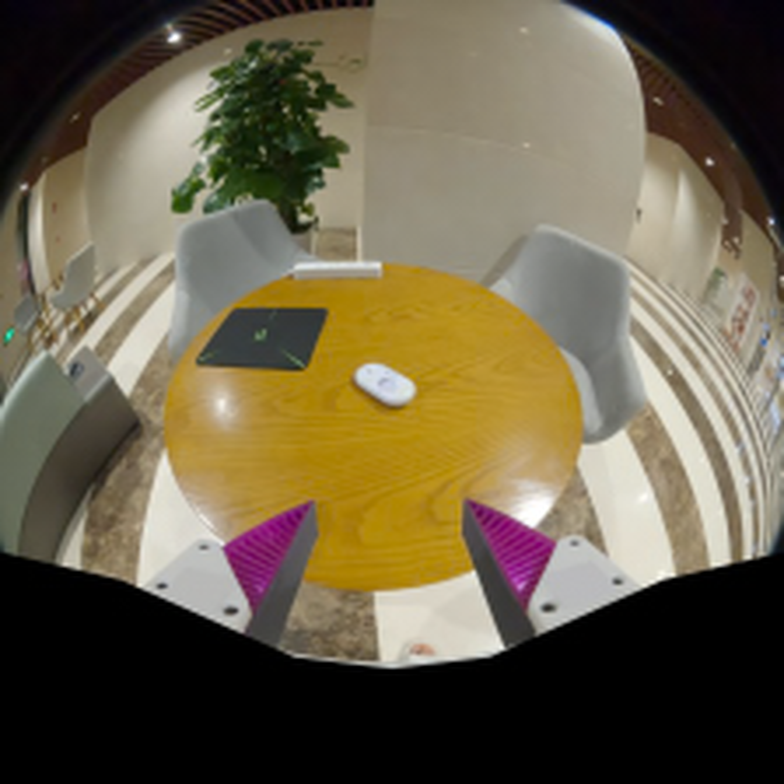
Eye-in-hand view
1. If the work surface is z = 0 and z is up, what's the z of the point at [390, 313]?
0.0 centimetres
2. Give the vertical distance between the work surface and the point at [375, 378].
1.7 centimetres
